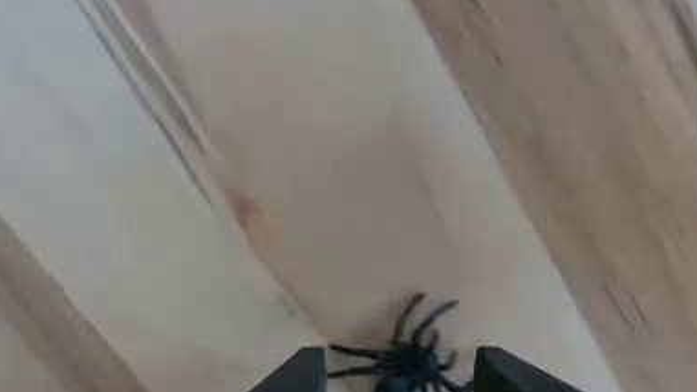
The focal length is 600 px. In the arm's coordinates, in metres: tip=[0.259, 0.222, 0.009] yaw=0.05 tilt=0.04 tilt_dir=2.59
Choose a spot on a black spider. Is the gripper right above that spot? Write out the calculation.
Black spider: pixel (408, 369)
Where the gripper would land: (406, 328)
Error right in the picture ≈ 0.001 m
Error up in the picture ≈ -0.010 m
Picture right, in the arm's axes = (cos(yaw), sin(yaw)) = (cos(0.05), sin(0.05)) = (0.999, 0.050)
Picture up, in the arm's axes = (-sin(yaw), cos(yaw)) = (-0.050, 0.999)
Move = error right * picture right + error up * picture up = 0.001 * (0.999, 0.050) + (-0.010) * (-0.050, 0.999) = (0.001, -0.010) m
New position = tip + move = (0.259, 0.222) + (0.001, -0.010) = (0.260, 0.212) m
Distance to move = sqrt(0.001^2 + (-0.010)^2) = 0.010 m
Lined up (within 0.02 m)? 0.010 < 0.02, so yes
